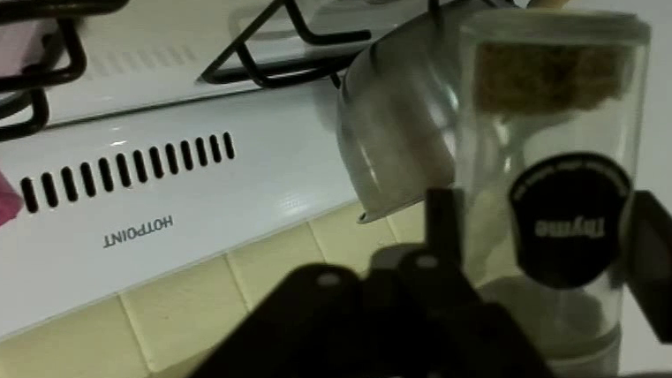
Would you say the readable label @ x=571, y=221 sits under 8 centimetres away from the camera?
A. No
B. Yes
A
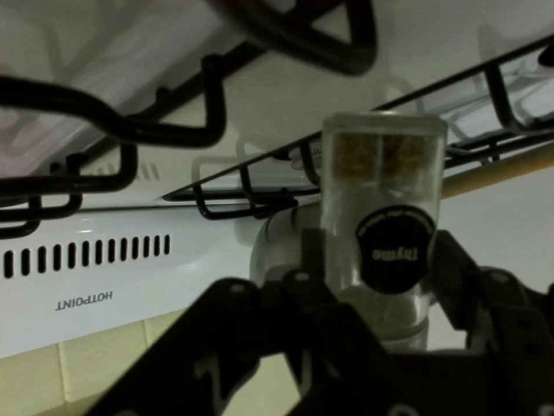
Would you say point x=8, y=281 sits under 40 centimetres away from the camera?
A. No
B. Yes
B
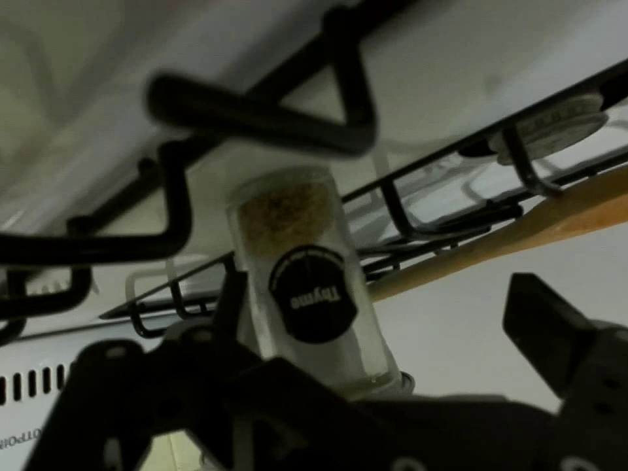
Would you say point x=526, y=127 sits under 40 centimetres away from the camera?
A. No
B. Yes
B
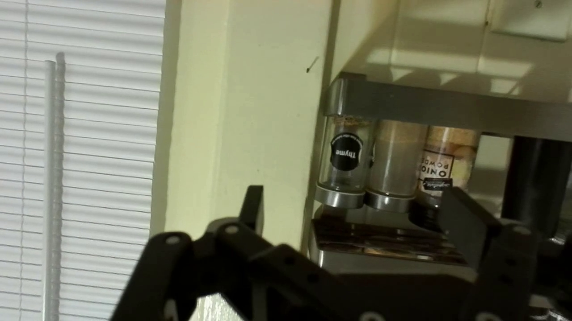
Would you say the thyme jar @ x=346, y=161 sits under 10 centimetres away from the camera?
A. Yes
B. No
B
